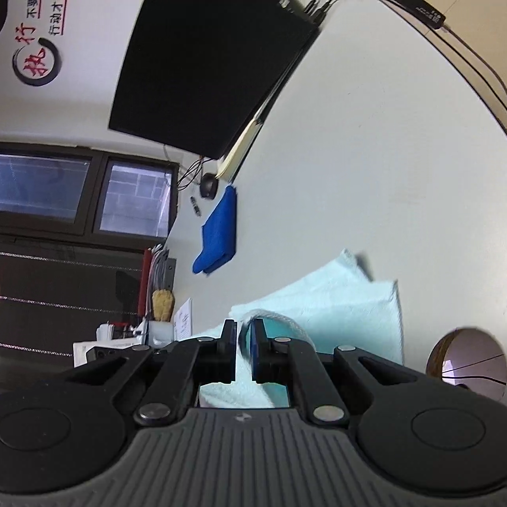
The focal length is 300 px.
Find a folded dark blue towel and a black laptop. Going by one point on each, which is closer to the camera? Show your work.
Folded dark blue towel: pixel (217, 236), depth ≈ 50.2 cm
Black laptop: pixel (203, 71), depth ≈ 35.9 cm
Comparison: 35.9 < 50.2
Closer to the camera: black laptop
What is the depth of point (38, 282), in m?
1.324
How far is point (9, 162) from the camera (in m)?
1.461
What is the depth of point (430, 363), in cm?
15.1
